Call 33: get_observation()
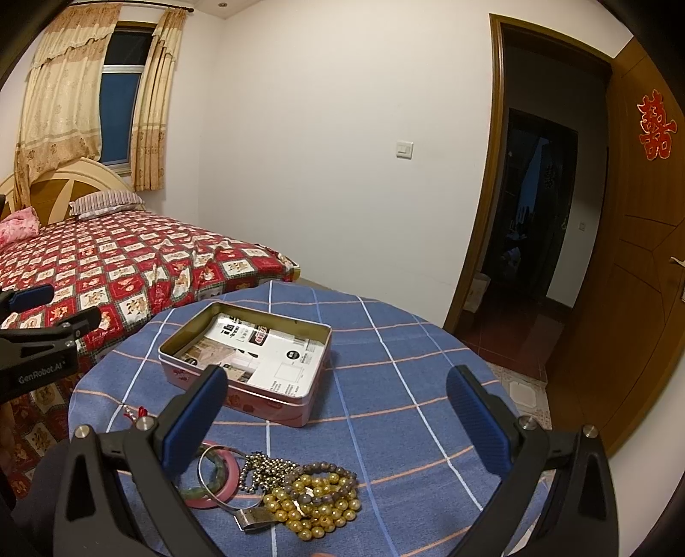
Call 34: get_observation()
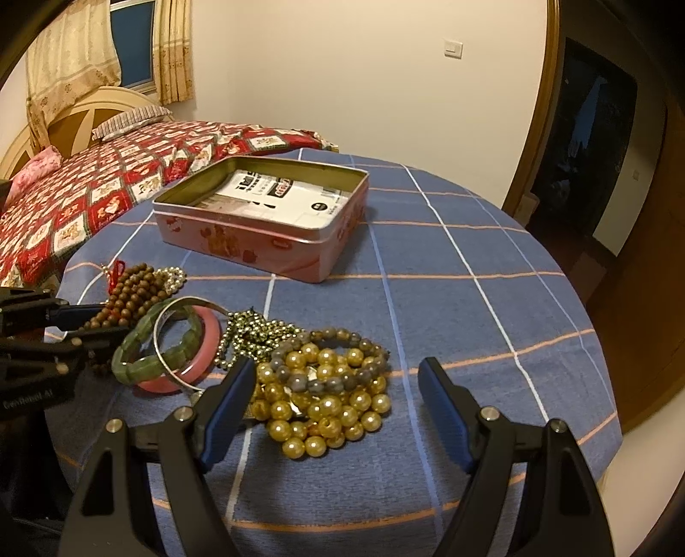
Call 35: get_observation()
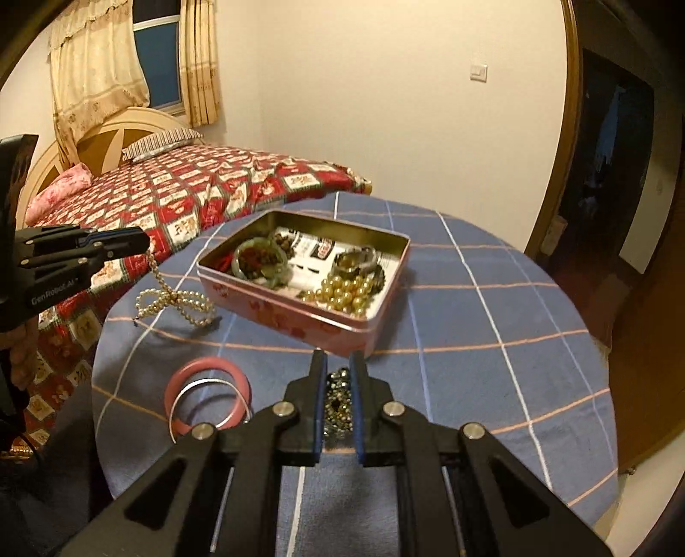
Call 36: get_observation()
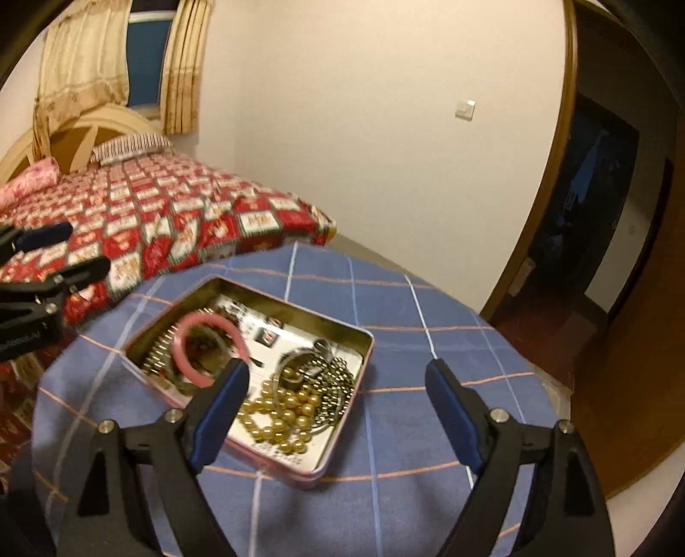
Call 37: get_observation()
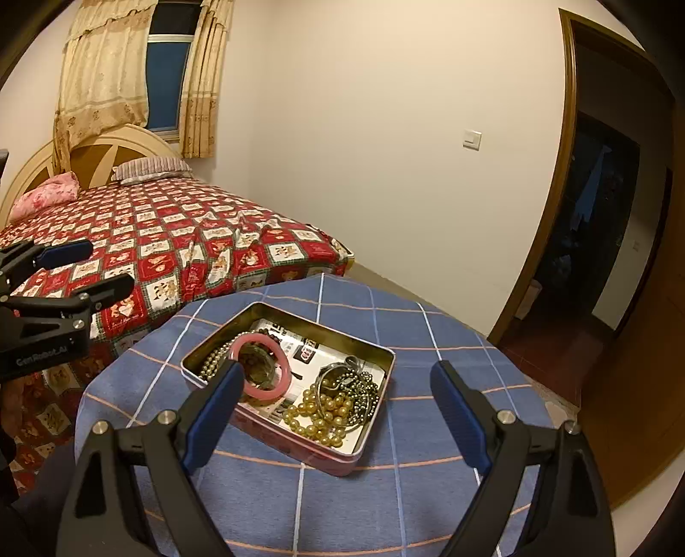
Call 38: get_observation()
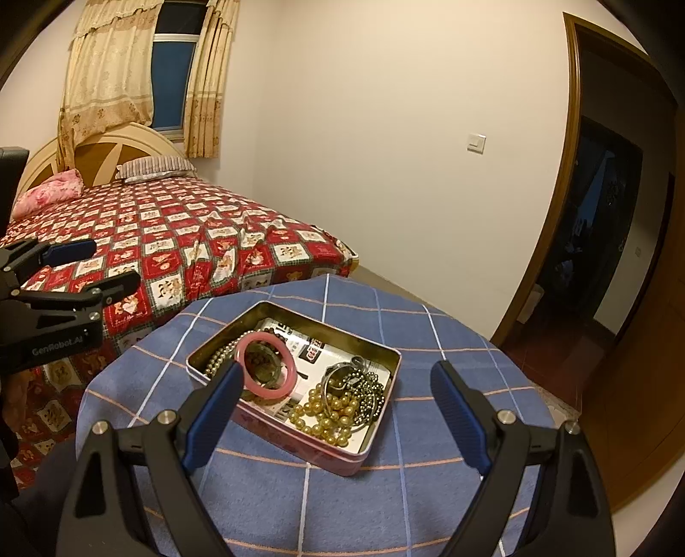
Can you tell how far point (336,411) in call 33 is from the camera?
288mm

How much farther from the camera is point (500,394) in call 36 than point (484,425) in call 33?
179mm

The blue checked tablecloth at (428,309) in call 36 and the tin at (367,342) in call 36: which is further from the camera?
the blue checked tablecloth

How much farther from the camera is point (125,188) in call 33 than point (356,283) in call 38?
1010mm

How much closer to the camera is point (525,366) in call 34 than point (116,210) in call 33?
1168mm

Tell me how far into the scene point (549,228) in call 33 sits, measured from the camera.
2073mm

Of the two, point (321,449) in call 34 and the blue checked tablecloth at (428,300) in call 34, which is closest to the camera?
point (321,449) in call 34

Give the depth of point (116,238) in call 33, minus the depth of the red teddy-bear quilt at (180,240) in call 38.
259mm

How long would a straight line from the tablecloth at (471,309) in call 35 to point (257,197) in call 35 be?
456mm

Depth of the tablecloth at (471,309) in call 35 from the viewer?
265mm

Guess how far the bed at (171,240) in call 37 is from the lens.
562mm

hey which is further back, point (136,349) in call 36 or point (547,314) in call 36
point (547,314) in call 36

